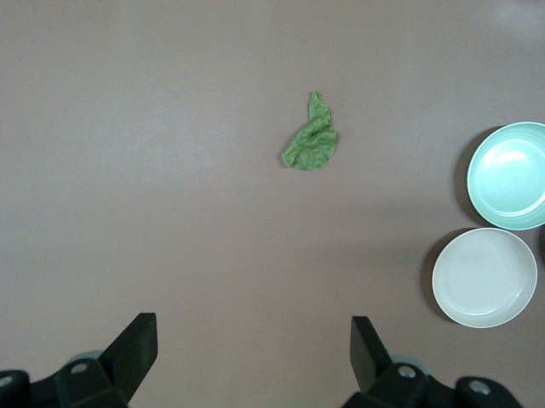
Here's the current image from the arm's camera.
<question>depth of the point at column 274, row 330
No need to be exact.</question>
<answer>approx. 67 centimetres</answer>
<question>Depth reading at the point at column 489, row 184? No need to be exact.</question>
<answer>approx. 62 centimetres</answer>
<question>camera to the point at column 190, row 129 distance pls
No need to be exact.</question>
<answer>approx. 62 centimetres</answer>
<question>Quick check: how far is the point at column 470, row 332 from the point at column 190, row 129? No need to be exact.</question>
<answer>approx. 69 centimetres</answer>
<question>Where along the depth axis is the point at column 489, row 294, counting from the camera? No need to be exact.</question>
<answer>approx. 65 centimetres</answer>
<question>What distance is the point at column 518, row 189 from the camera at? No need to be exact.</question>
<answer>approx. 62 centimetres</answer>
